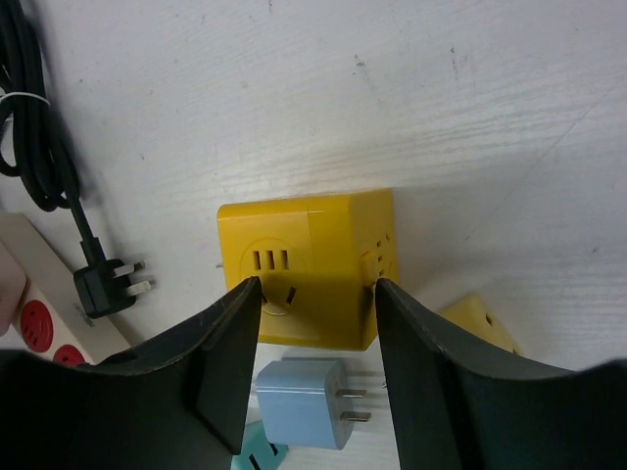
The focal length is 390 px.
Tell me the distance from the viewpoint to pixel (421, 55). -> Approximately 169 mm.
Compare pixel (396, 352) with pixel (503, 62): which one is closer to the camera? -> It's pixel (396, 352).
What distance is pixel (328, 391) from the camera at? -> 190 mm, roughly.
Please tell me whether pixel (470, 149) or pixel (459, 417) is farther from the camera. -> It would be pixel (470, 149).
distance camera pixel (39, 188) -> Somewhere near 248 mm.
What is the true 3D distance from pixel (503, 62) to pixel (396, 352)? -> They're about 127 mm apart.
